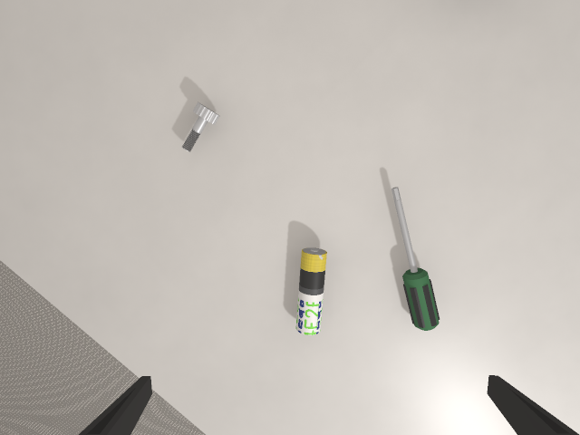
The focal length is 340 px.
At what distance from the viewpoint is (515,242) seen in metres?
0.288

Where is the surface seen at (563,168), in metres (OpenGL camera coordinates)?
(0.219, 0.040, -0.276)

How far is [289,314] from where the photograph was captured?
12.04 inches

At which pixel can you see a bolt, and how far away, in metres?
[199, 124], 0.266 metres

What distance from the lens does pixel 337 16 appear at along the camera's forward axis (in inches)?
10.30

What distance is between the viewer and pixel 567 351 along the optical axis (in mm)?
304

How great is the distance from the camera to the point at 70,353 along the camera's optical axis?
4.076 ft

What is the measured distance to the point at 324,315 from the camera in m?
0.305

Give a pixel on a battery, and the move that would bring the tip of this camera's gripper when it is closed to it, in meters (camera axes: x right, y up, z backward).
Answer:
[311,291], offset (0.008, -0.009, -0.174)

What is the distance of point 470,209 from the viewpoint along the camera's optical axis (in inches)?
11.20

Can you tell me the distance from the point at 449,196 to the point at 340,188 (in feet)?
0.293

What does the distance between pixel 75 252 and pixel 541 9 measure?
1.381ft

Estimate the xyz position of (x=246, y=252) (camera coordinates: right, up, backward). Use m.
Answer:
(-0.037, -0.030, -0.297)

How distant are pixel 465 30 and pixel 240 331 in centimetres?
30.6

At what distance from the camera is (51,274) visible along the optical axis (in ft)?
1.003

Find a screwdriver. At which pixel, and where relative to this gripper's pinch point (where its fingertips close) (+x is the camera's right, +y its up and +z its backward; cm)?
(416, 280), offset (9.2, 0.1, -17.0)

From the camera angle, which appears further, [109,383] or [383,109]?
[109,383]

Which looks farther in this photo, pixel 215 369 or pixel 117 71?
pixel 215 369

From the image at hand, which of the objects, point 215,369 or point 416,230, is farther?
point 215,369

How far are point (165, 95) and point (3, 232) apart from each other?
0.618 feet
